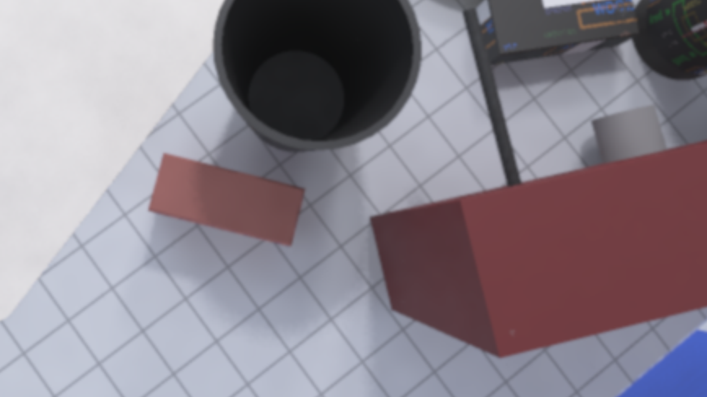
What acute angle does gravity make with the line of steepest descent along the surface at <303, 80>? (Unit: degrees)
90
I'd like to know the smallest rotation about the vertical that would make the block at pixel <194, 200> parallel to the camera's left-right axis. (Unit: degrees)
13
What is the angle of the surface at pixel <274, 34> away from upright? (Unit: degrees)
7
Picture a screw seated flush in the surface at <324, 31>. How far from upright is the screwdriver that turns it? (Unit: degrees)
83
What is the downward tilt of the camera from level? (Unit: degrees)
80
